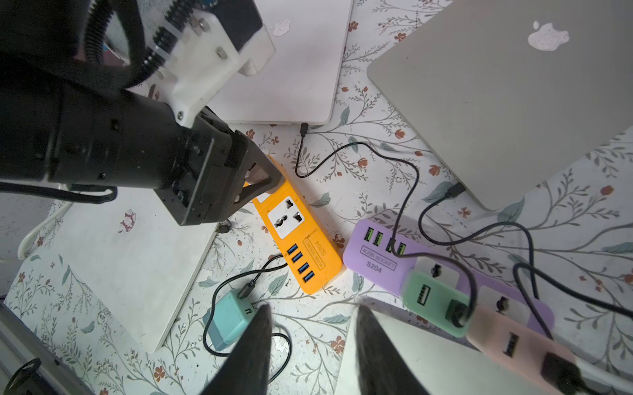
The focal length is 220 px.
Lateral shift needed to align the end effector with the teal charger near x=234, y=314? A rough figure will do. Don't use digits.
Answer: Left nine centimetres.
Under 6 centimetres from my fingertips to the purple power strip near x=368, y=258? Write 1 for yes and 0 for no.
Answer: 0
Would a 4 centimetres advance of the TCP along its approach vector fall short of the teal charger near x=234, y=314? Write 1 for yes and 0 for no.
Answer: 1
